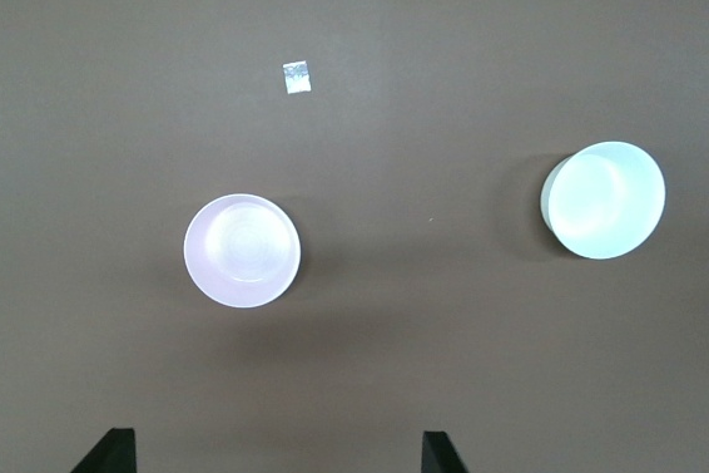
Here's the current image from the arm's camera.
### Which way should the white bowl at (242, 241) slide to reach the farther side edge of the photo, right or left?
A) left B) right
B

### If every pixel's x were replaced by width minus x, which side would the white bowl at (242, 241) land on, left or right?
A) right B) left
A

